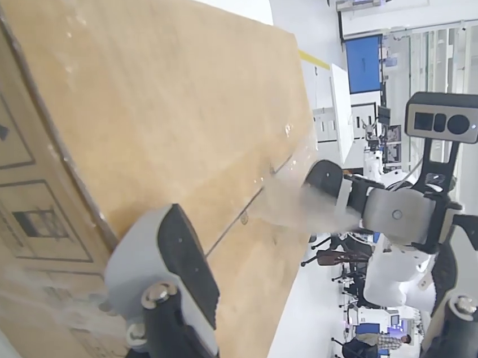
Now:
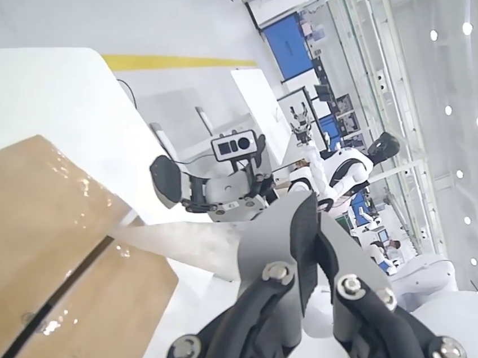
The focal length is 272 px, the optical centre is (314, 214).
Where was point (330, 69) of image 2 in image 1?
[391, 97]
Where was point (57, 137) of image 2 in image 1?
hidden
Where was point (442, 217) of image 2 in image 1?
hidden
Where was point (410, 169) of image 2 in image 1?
hidden
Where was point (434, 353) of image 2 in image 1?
on the gripper
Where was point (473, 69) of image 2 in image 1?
out of view
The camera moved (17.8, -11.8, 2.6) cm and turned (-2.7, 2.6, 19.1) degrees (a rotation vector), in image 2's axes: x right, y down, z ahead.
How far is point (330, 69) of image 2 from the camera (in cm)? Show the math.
Match in image 1: (391, 97)
Lens distortion: small
With the camera's turn undone = (391, 97) rotated by (2.7, -2.6, -19.1) degrees = (335, 66)
Parallax in x = 335 - 330 = 5 px, too small to triangulate
Depth ~ 632.9 cm
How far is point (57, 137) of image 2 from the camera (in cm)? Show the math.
Match in image 1: hidden, so can't triangulate
Depth ~ 44.1 cm
